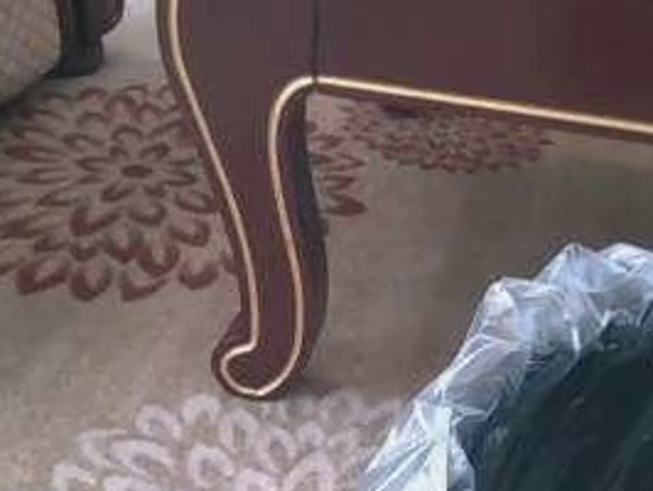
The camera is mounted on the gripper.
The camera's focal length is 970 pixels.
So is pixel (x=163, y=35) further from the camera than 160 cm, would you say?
No.
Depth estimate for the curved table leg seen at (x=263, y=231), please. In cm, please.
80.4 cm or so.
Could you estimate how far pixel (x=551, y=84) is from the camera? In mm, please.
Roughly 678 mm from the viewpoint.
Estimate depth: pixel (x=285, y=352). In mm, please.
Pixel (x=285, y=352) sits about 860 mm away.
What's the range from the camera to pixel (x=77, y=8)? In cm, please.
Pixel (x=77, y=8) sits about 145.7 cm away.
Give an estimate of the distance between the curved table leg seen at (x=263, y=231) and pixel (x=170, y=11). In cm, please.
My estimate is 18.6 cm.
